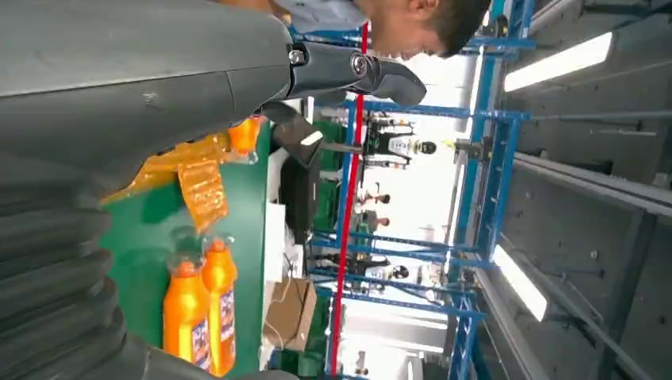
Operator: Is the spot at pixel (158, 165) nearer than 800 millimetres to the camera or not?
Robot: Yes.
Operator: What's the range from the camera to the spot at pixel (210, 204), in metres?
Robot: I'd say 0.636 metres.
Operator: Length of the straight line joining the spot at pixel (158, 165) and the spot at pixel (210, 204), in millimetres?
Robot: It comes to 145 millimetres.
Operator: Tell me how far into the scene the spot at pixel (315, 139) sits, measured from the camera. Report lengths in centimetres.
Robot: Around 110.6 centimetres.
